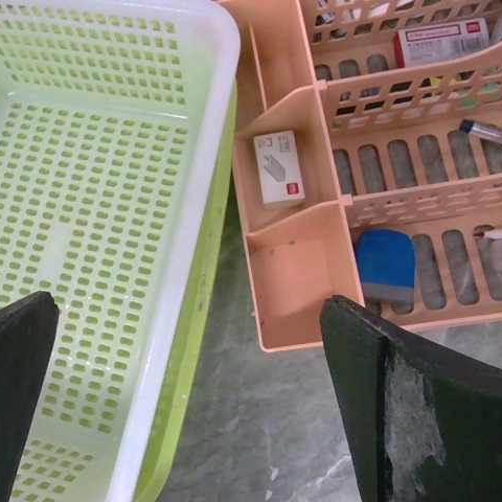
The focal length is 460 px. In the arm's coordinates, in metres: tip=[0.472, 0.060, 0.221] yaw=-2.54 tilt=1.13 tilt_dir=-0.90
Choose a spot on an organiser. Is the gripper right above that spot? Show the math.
Organiser: pixel (401, 175)
Spot straight below the gripper: (236, 341)
Offset right in the image ~ 0.135 m
Offset up in the image ~ 0.130 m
Image right, in the arm's axes = (cos(yaw), sin(yaw)) = (cos(-2.54), sin(-2.54)) = (-0.824, -0.566)
Image up, in the arm's axes = (-sin(yaw), cos(yaw)) = (0.566, -0.824)
Move = offset right * image right + offset up * image up = 0.135 * (-0.824, -0.566) + 0.130 * (0.566, -0.824) = (-0.038, -0.184) m
Goal = tip + move = (0.472, 0.060) + (-0.038, -0.184) = (0.434, -0.124) m
Length of the move = sqrt((-0.038)**2 + (-0.184)**2) = 0.188 m
Lined up (within 0.02 m)? 0.188 >= 0.02, so no
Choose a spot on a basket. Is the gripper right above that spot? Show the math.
Basket: pixel (13, 178)
Spot straight below the gripper: (236, 341)
Offset right in the image ~ -0.192 m
Offset up in the image ~ 0.139 m
Image right, in the arm's axes = (cos(yaw), sin(yaw)) = (cos(-2.54), sin(-2.54)) = (-0.824, -0.566)
Image up, in the arm's axes = (-sin(yaw), cos(yaw)) = (0.566, -0.824)
Move = offset right * image right + offset up * image up = -0.192 * (-0.824, -0.566) + 0.139 * (0.566, -0.824) = (0.237, -0.006) m
Goal = tip + move = (0.472, 0.060) + (0.237, -0.006) = (0.709, 0.054) m
Length of the move = sqrt(0.237**2 + (-0.006)**2) = 0.237 m
Lined up (within 0.02 m)? 0.237 >= 0.02, so no
